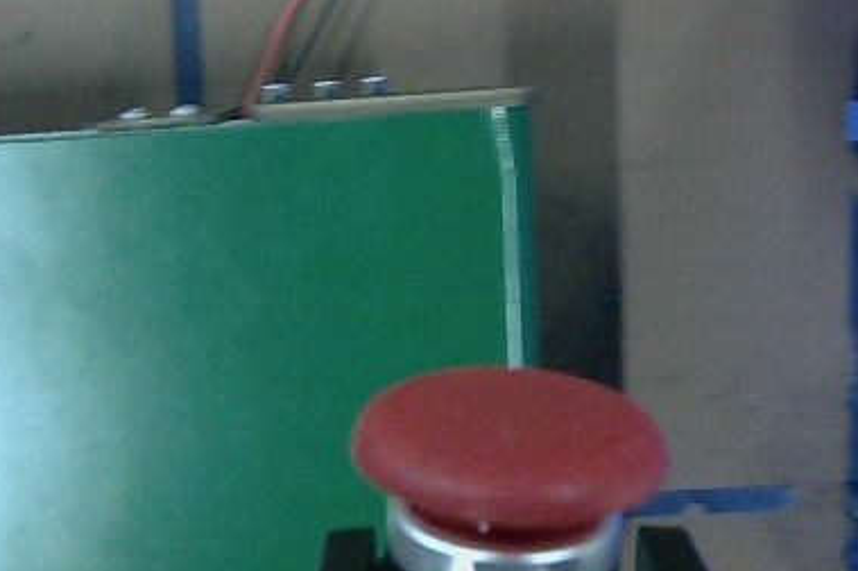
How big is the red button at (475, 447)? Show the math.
Physical size ≈ 4.1 cm
Edge pixels: (355, 426), (663, 482)
Size in pixels = √((663 - 355)² + (482 - 426)²) = 313 px
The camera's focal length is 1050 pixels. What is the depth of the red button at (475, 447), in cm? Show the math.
Distance = focal length × physical size / size in pixels = 1050 × 4.1 / 313 = 13.8 cm
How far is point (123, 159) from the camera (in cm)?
30.1
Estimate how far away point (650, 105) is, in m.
0.370
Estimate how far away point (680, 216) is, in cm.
37.7
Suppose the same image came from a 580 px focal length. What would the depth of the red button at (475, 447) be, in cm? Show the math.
Distance = focal length × physical size / size in pixels = 580 × 4.1 / 313 = 7.6 cm
